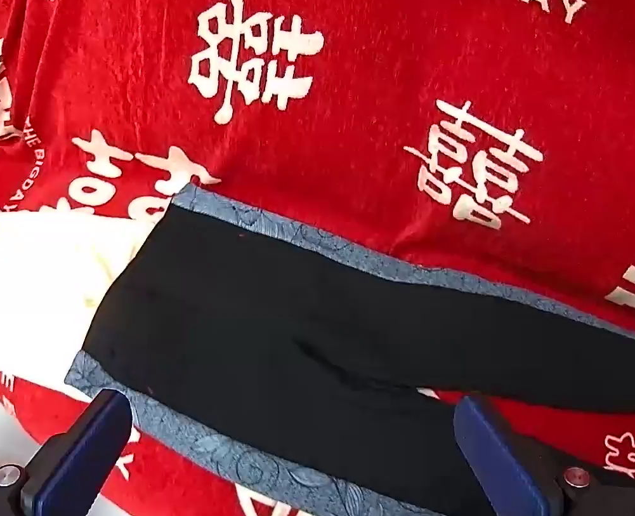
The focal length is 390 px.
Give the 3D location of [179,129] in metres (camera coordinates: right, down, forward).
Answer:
(-0.217, -0.208, 0.572)

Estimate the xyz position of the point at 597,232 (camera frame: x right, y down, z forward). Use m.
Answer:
(0.375, -0.038, 0.423)

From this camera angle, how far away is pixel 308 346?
47.6 centimetres

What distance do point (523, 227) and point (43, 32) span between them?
92.6 cm

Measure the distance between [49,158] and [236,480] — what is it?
80.0 centimetres

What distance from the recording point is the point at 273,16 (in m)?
0.436

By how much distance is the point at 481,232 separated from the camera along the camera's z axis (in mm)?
502

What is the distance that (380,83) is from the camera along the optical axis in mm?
459

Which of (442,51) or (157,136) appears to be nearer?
(442,51)

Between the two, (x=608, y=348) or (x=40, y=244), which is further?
(x=40, y=244)

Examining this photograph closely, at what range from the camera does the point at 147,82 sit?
21.12 inches

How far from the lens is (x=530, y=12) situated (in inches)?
13.34

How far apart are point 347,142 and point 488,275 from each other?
27.6 centimetres

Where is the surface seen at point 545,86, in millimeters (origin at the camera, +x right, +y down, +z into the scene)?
(274, -205, 375)

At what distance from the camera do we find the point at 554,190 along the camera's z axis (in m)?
0.424

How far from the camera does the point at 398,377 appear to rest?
452mm

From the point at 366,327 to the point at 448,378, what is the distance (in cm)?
12.4

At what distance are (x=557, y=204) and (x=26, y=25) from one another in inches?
39.42

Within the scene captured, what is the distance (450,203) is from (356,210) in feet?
0.476

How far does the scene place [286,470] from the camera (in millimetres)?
396
